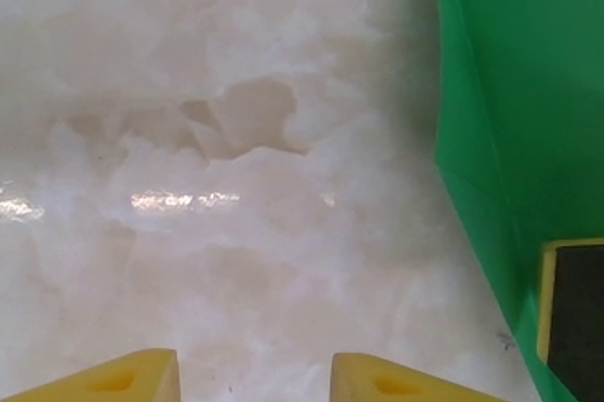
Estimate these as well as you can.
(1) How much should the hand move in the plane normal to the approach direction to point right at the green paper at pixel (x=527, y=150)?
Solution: Right by 90 mm, down by 24 mm.
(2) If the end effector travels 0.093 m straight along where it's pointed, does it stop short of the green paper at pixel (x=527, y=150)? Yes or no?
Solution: Yes.
